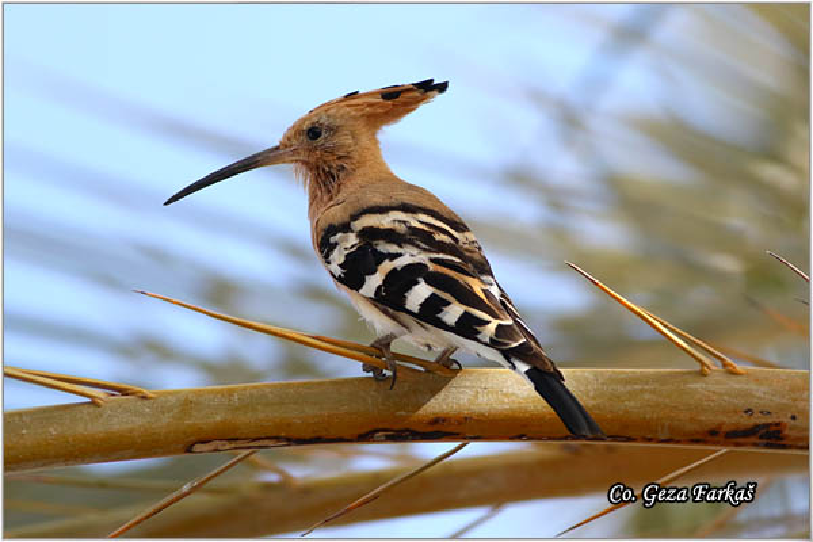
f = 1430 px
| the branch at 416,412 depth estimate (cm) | 69.2 |
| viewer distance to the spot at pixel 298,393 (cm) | 67.7 |
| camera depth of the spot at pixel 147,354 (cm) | 84.4 |
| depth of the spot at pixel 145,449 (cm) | 65.9 |
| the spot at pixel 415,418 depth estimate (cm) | 69.0 |
